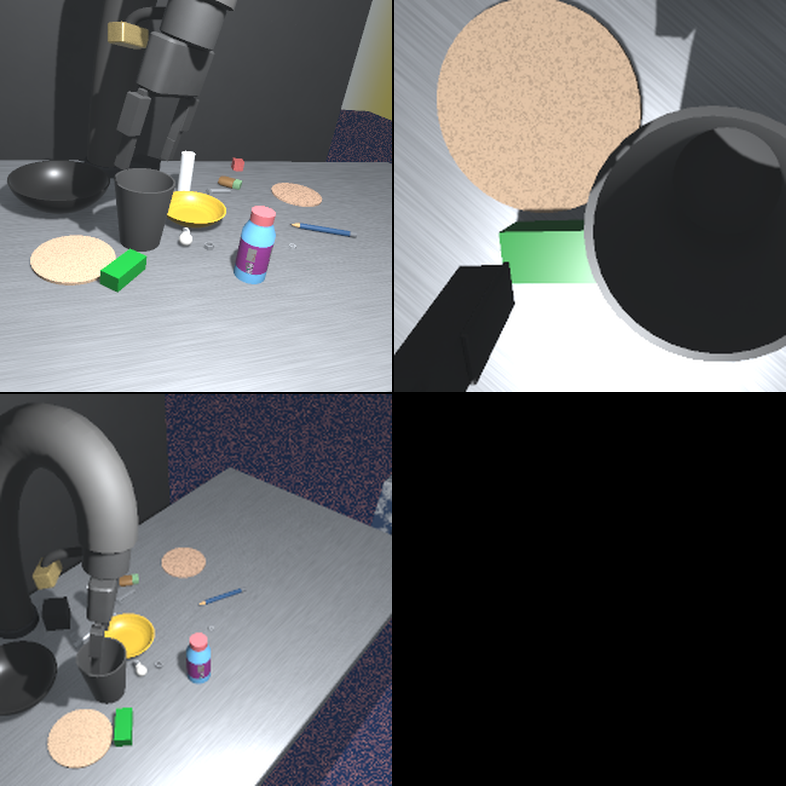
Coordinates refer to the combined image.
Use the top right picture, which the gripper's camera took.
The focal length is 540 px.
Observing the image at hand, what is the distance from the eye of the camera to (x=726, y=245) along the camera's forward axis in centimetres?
24.1

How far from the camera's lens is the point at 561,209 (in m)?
0.274

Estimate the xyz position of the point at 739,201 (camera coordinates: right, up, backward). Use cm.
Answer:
(7.1, -0.3, -24.7)

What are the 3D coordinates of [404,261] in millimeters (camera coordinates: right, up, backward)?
(-99, -35, -313)

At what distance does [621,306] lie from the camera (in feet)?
0.578

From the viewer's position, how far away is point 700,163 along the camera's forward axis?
0.248 meters

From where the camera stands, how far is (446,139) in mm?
284

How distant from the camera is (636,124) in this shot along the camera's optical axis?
25.4 cm

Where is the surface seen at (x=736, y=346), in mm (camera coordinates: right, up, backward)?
(47, -49, -171)

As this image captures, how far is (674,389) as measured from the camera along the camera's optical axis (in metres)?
0.283

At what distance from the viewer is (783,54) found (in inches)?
9.07

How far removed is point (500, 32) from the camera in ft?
0.864
